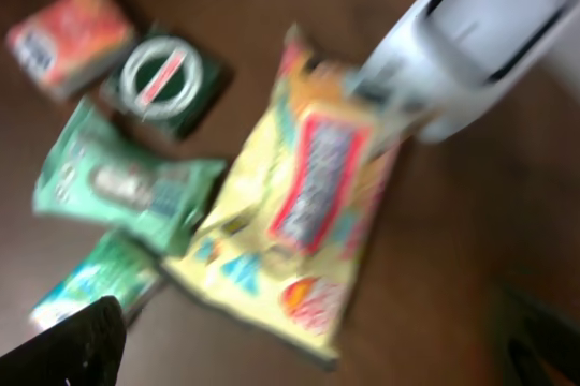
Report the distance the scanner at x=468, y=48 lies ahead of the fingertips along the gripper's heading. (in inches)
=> About 7.2 inches
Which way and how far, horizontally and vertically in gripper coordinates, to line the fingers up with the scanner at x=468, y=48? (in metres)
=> Right by 0.118 metres, then up by 0.062 metres
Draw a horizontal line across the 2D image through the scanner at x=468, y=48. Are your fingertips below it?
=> Yes
